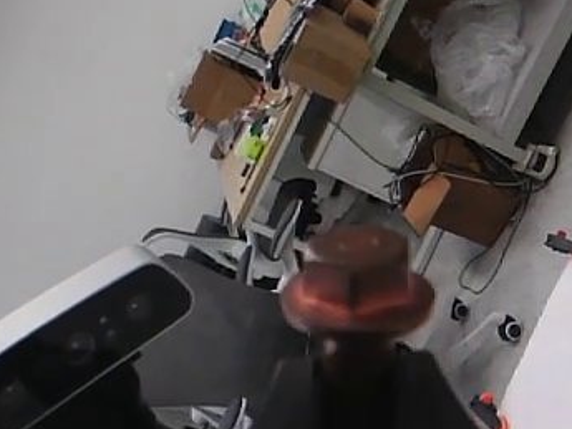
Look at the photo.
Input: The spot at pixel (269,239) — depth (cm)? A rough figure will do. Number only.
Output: 311
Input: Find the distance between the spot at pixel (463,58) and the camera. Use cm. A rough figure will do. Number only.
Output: 254
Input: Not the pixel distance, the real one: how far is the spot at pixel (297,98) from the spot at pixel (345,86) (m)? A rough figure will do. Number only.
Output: 0.52
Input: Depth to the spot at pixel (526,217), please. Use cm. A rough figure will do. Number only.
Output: 239
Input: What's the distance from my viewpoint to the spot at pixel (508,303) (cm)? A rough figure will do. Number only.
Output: 229
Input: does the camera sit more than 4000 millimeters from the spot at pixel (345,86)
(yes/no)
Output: no
